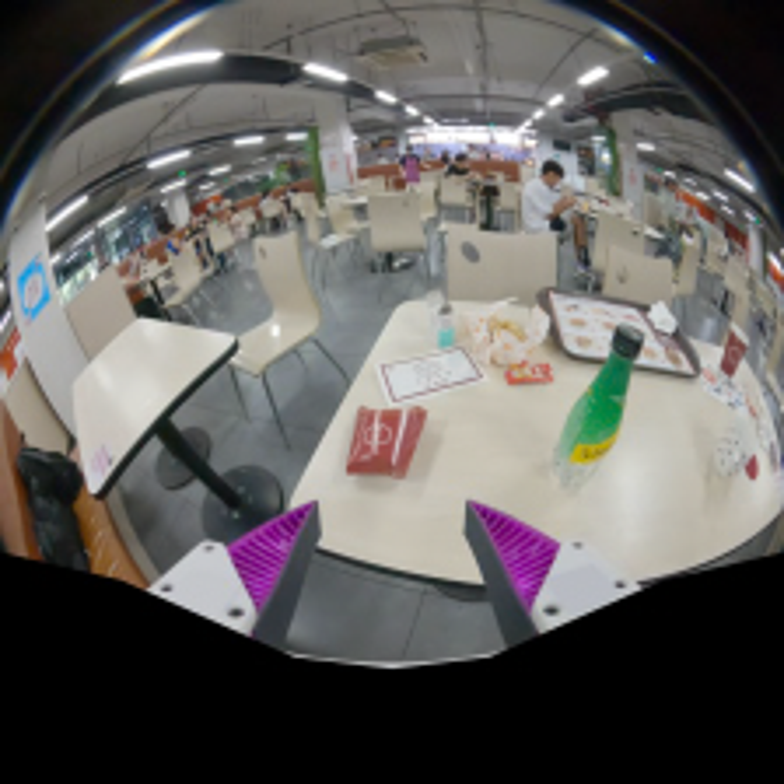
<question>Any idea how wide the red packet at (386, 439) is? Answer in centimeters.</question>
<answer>8.5</answer>
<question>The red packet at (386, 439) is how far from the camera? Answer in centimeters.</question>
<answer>37.9</answer>
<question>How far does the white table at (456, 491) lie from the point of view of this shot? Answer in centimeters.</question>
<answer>35.2</answer>
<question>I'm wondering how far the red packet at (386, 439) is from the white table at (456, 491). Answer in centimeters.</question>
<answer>10.9</answer>
